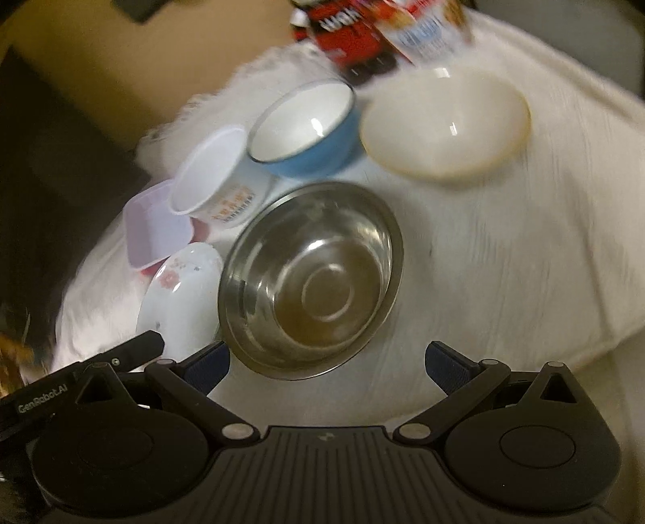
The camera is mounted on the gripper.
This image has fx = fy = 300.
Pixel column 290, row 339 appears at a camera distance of 0.273 meters.
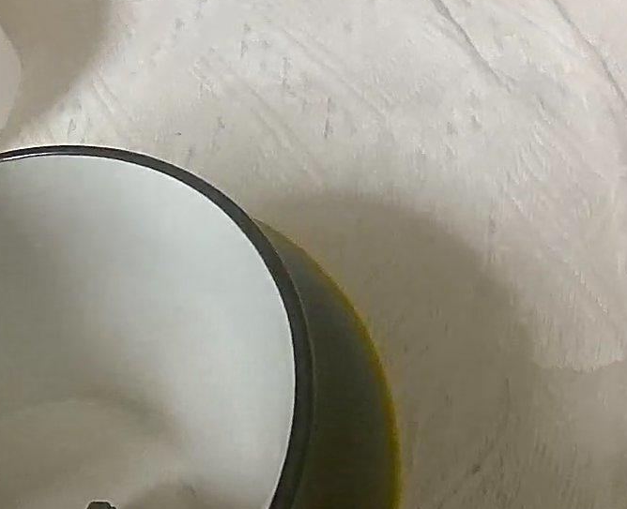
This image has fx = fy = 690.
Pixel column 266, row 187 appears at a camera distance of 0.267 meters.
